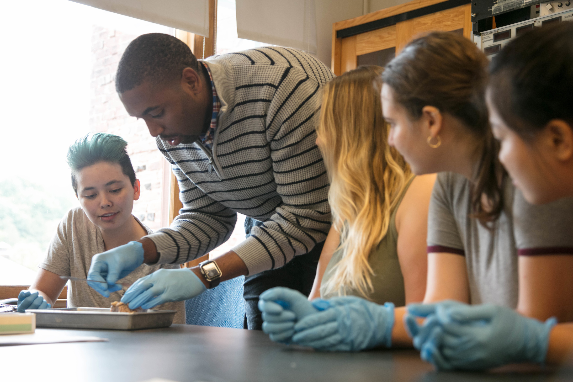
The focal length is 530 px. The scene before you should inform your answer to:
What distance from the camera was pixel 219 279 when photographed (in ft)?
4.36

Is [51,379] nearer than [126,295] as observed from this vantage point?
Yes

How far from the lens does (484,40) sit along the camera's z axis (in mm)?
2377

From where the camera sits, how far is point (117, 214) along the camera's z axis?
1.84 metres

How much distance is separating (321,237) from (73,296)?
934mm

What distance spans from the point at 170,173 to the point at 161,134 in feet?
4.59

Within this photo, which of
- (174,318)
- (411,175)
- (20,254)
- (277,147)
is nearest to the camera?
(411,175)

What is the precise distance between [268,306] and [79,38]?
227 centimetres

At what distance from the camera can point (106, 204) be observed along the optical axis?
181 centimetres

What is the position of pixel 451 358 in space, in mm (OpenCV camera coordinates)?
(193, 197, 621)

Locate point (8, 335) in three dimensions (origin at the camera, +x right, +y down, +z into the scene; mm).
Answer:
(-540, 281, 1031)

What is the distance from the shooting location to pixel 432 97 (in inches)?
34.8

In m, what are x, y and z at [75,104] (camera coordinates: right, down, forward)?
(-1.03, -0.42, 2.58)

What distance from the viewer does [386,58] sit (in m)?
3.22

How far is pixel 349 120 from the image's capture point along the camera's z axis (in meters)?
1.26

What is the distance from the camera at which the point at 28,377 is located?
65 centimetres

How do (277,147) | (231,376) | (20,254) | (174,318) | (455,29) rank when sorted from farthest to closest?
(455,29), (20,254), (174,318), (277,147), (231,376)

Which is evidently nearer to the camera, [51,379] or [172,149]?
[51,379]

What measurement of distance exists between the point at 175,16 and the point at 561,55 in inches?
92.1

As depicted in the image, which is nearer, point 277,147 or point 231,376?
point 231,376

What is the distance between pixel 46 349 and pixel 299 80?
93 cm

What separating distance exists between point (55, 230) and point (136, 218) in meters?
0.29

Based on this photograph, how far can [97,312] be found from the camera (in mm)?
1180
